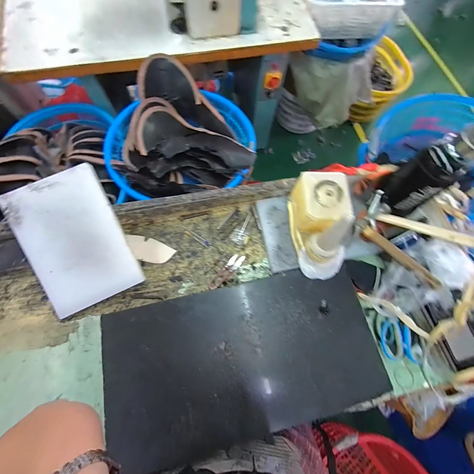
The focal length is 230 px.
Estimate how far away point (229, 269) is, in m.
0.593
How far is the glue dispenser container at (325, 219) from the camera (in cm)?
52.8
